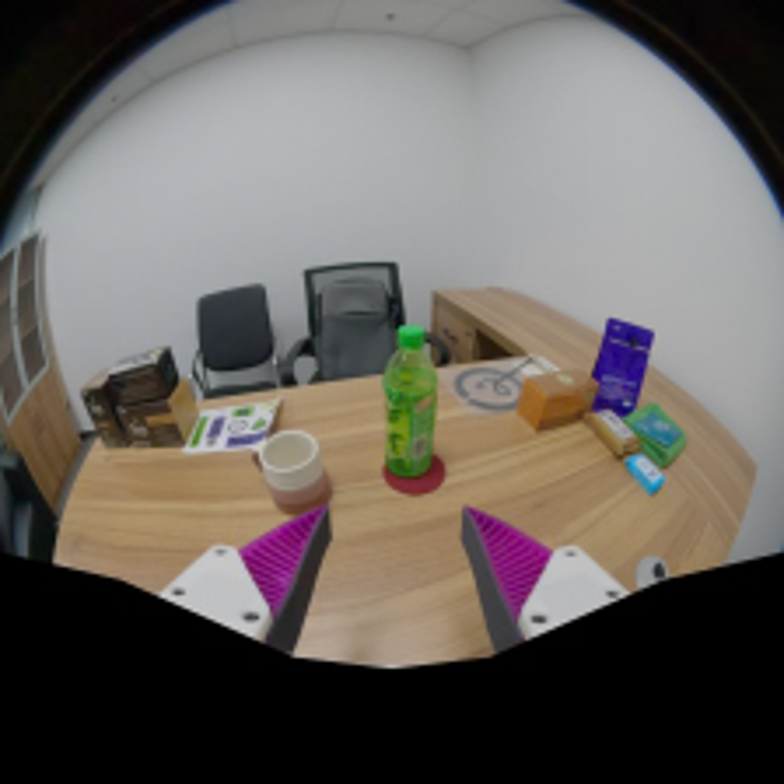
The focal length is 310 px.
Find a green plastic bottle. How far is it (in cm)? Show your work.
Pixel: (411, 376)
Edges: (386, 402), (435, 402)
Apparent size = 435 - 386 = 49 px
Physical size: about 5.7 cm
Distance from the camera = focal length * physical size / apparent size = 310 * 5.7 / 49 = 36.1 cm
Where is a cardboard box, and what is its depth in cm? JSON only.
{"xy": [169, 421], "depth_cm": 42.1}
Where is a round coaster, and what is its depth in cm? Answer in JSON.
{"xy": [435, 477], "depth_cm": 40.6}
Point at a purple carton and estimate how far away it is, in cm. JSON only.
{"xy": [621, 362], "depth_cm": 47.4}
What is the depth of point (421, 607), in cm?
24.9
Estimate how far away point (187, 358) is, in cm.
150.0
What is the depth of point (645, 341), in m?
0.43
